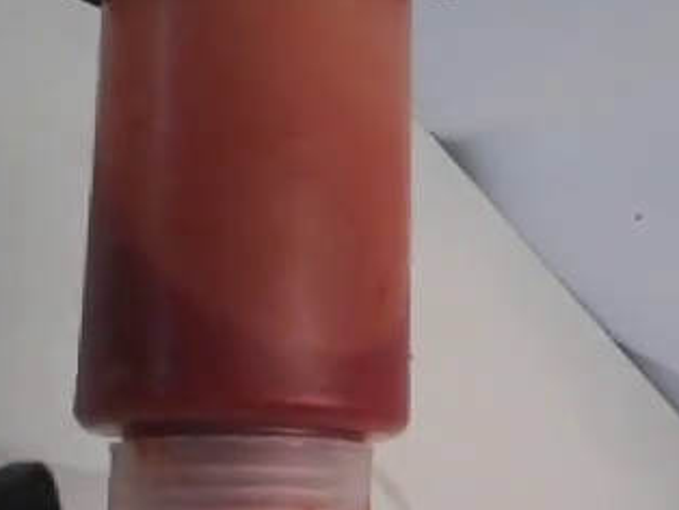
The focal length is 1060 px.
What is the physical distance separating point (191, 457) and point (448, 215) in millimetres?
541

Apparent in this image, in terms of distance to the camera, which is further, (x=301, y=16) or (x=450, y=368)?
(x=450, y=368)

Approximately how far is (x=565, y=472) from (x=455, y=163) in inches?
10.50

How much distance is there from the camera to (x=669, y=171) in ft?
1.868

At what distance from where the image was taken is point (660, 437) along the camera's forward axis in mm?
556

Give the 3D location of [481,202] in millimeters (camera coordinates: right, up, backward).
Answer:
(90, 34, -676)

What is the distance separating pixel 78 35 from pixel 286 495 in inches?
20.93

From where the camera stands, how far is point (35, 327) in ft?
1.390

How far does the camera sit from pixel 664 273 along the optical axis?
1.902 ft

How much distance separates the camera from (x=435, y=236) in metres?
0.617

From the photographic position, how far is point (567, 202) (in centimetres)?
63.0

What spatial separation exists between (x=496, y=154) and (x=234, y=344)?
22.71 inches

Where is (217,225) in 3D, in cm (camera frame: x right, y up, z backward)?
(-1.3, 0.3, -11.8)

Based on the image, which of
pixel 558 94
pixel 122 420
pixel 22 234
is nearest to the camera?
pixel 122 420

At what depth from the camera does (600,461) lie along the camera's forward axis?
517mm

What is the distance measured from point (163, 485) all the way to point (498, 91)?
582 mm

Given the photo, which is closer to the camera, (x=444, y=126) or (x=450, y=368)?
(x=450, y=368)

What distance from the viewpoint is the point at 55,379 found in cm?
40.7

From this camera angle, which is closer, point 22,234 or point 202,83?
point 202,83

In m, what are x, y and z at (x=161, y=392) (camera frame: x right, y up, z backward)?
(-0.018, -0.014, -0.113)

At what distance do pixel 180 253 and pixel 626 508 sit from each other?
42.6 cm

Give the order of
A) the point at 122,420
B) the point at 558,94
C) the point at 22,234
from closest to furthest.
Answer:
the point at 122,420, the point at 22,234, the point at 558,94

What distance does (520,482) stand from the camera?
0.477 metres
